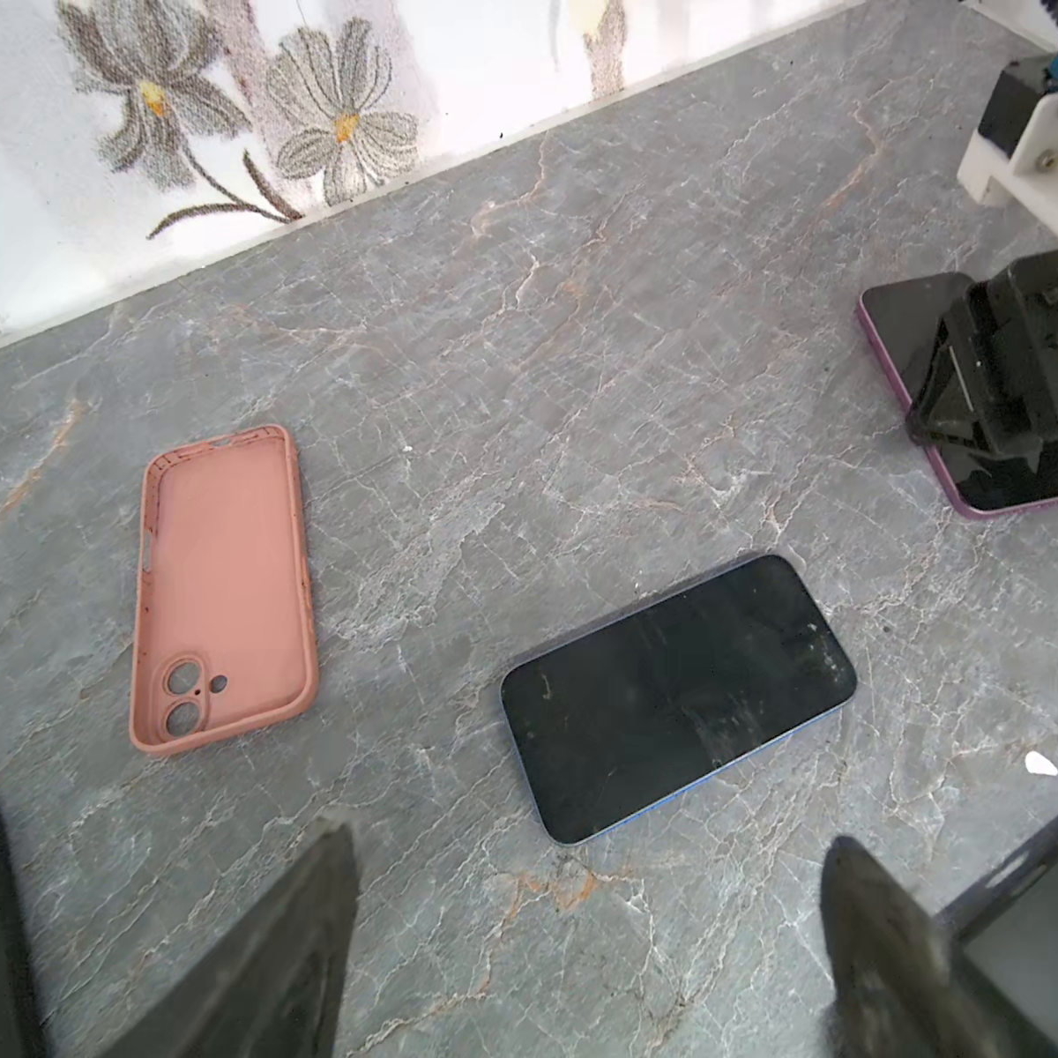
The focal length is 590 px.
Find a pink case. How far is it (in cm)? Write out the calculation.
Pixel: (225, 556)
Edge pixels: (138, 597), (309, 581)
Size in pixels = √((309 − 138)² + (597 − 581)²) = 172 px
True size ≈ 8.4 cm
Depth = focal length × true size / size in pixels = 590 × 8.4 / 172 = 28.8 cm
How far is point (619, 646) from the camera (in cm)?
26.0
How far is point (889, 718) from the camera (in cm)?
25.5
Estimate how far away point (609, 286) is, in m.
0.37
